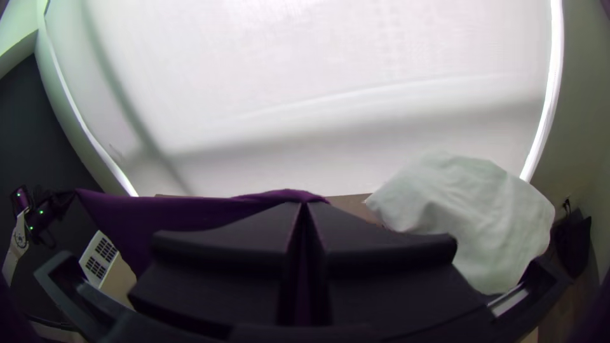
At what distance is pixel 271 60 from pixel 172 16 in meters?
0.278

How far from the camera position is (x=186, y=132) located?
1.985 feet

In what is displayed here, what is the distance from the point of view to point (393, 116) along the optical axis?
465 mm

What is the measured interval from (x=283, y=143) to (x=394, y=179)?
312 millimetres

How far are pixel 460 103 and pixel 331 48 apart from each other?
1.059 ft

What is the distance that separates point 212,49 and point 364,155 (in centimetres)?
45.1

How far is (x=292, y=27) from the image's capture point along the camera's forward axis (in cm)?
38.0

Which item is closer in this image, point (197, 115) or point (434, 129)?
point (434, 129)

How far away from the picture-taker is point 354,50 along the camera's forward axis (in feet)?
1.280

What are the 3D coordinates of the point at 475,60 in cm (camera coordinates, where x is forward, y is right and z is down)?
(33.7, 36.6, -18.5)

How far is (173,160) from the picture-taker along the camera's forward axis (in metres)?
0.701

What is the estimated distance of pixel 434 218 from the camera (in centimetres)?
24.9

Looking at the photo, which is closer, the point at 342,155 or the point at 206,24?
the point at 206,24

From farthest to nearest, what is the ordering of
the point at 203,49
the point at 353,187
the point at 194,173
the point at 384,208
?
the point at 194,173 > the point at 353,187 > the point at 203,49 > the point at 384,208

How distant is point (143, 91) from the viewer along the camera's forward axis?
0.531 meters

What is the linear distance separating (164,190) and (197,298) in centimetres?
105.7

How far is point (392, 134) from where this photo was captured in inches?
19.42

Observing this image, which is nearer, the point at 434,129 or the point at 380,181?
the point at 434,129

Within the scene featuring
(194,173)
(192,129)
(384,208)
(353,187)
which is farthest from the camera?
(194,173)

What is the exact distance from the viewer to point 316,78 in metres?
0.442

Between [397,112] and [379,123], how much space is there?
0.049 meters

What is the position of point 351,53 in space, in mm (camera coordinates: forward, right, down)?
(395, 90, -180)

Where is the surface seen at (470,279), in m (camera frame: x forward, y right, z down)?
(0.170, 0.202, 0.164)
